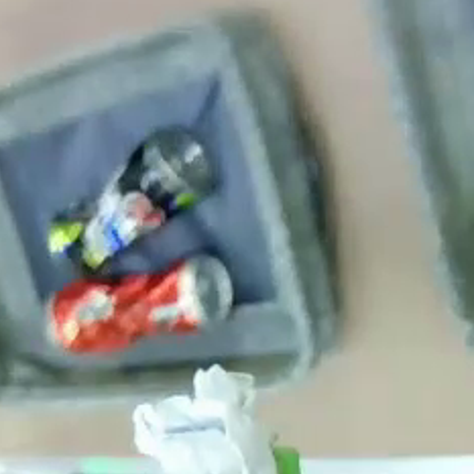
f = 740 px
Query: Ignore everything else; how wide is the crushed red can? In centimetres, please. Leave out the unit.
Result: 4.1
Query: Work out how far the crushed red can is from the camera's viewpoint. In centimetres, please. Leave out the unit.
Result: 50.6
